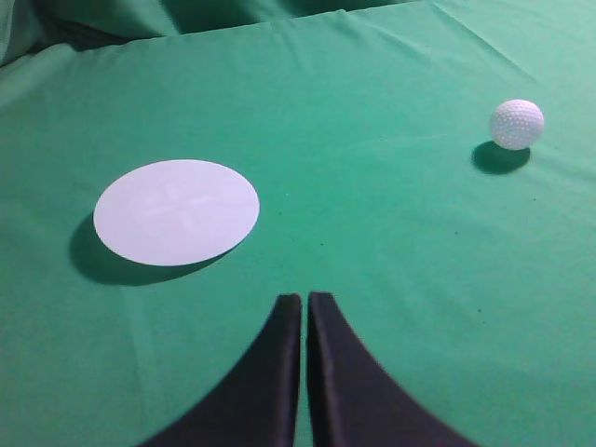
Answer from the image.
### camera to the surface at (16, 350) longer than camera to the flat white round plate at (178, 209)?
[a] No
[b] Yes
[a]

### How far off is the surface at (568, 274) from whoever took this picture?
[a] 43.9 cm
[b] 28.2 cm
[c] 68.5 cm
[b]

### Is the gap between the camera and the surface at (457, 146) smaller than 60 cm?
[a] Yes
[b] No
[a]

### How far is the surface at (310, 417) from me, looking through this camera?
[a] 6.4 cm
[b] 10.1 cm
[b]

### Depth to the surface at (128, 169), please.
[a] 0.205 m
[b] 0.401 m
[b]

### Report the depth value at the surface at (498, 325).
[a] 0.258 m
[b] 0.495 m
[a]

